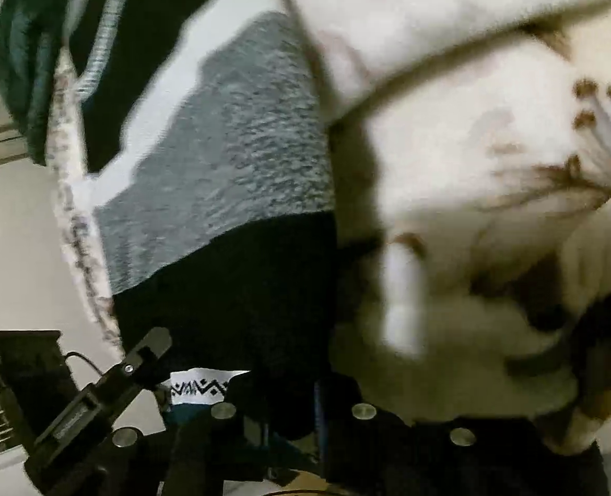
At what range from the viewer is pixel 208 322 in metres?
0.14

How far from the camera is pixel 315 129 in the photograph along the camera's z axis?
0.10 m

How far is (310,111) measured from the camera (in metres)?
0.10

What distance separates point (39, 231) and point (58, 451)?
1356mm

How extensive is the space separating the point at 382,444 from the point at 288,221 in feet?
0.25

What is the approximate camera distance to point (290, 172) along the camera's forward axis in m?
0.11

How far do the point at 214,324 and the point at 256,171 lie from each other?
71mm

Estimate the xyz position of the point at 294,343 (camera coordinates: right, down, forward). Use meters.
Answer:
(-0.004, 0.034, 0.112)

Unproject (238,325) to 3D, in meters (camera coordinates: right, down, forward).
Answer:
(-0.027, 0.032, 0.128)

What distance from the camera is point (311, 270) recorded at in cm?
11.5

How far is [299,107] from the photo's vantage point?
102 millimetres

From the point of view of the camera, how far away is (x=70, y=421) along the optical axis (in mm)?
114

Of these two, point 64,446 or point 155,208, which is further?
point 155,208

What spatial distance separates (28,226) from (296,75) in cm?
147.2

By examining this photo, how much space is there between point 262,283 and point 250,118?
0.06 m

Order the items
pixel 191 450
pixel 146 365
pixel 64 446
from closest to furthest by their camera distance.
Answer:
pixel 191 450
pixel 64 446
pixel 146 365

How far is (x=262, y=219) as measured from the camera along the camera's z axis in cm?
11.7

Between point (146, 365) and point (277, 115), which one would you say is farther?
point (146, 365)

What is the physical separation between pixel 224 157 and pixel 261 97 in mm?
29

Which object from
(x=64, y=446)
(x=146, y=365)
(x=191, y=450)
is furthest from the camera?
(x=146, y=365)

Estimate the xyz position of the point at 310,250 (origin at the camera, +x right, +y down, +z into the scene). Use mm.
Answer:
(2, 1, 113)

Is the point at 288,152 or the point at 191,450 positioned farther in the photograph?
the point at 288,152

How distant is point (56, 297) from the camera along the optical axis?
3.233 ft
